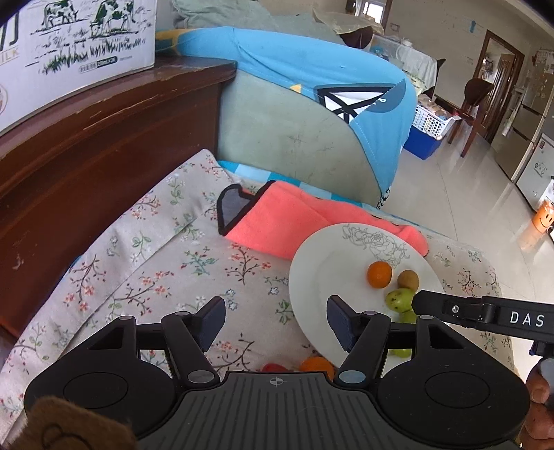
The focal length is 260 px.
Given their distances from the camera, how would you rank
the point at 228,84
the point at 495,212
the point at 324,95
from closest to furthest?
1. the point at 324,95
2. the point at 228,84
3. the point at 495,212

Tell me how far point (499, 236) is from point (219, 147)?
160.8cm

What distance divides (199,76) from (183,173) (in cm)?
14.0

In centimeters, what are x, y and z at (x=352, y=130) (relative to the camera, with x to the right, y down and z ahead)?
(11.4, -16.6, 36.0)

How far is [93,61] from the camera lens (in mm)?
175

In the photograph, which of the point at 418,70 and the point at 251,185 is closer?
the point at 251,185

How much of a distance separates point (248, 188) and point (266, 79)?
182 millimetres

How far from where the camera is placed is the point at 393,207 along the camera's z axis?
1.061 meters

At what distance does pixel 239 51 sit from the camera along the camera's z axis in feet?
1.100

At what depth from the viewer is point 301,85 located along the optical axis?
34.1cm

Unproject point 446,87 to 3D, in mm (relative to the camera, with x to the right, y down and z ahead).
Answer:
(2700, -2429, 2951)

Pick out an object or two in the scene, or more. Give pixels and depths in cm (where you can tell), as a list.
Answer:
- red fruit (274, 367)
- dark wooden cabinet (104, 138): 20.3 cm
- green fruit (399, 299): 25.1 cm
- blue cloth (294, 66): 32.5 cm
- brown fruit (407, 279): 27.2 cm

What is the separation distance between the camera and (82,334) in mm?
193

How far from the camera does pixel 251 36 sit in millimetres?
321

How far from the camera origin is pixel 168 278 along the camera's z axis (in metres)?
0.259

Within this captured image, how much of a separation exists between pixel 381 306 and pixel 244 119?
365 millimetres

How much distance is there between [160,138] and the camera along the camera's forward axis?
29.2cm

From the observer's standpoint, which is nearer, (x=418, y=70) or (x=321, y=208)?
(x=321, y=208)
